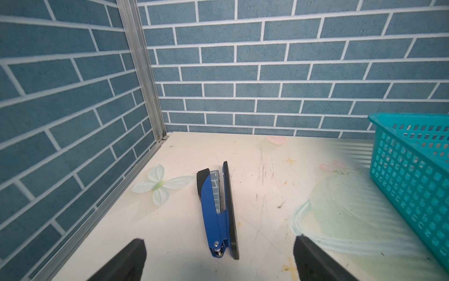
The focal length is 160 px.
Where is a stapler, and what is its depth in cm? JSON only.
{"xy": [212, 180], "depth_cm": 27.8}
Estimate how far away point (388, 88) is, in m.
0.38
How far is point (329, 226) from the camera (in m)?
0.23
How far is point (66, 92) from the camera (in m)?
0.27
